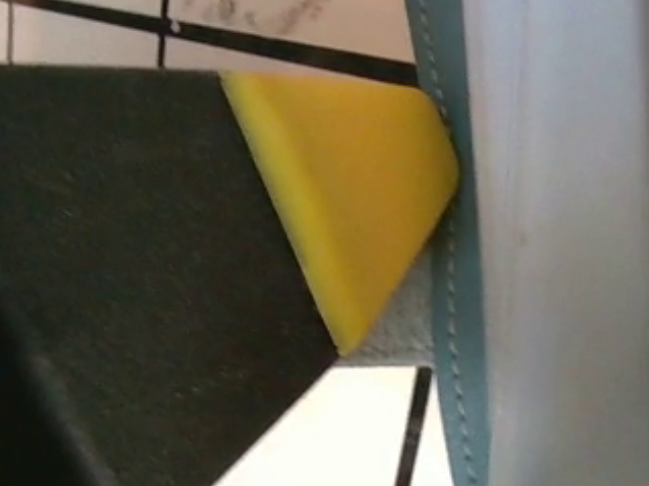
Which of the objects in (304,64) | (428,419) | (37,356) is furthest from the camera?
(304,64)

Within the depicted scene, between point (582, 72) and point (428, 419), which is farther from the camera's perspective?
point (428, 419)

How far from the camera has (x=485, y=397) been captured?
0.389 feet

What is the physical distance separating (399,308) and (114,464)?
5.2cm

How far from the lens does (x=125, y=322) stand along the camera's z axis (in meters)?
0.09

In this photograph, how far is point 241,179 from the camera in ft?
0.31

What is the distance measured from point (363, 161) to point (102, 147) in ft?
0.10

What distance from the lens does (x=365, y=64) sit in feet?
0.46

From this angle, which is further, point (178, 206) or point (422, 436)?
point (422, 436)

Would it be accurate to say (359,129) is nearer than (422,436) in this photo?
Yes

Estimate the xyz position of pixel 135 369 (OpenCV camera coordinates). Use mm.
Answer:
(-21, 14, 92)

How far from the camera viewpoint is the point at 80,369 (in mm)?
91

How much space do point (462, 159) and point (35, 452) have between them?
0.227 ft

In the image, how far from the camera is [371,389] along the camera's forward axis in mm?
142

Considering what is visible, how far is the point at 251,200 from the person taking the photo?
0.10 meters

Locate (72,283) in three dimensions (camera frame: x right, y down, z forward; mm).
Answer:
(-27, 5, 91)

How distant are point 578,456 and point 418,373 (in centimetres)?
3.8

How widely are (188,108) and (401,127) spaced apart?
0.103 ft

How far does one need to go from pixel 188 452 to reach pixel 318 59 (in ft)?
0.27

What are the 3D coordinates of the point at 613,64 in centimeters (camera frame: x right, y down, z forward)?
(3.4, -2.1, 9.3)

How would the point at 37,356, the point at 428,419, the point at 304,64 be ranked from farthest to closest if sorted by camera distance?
1. the point at 304,64
2. the point at 428,419
3. the point at 37,356

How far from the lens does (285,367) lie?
0.10 meters

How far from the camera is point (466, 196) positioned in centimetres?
11.9
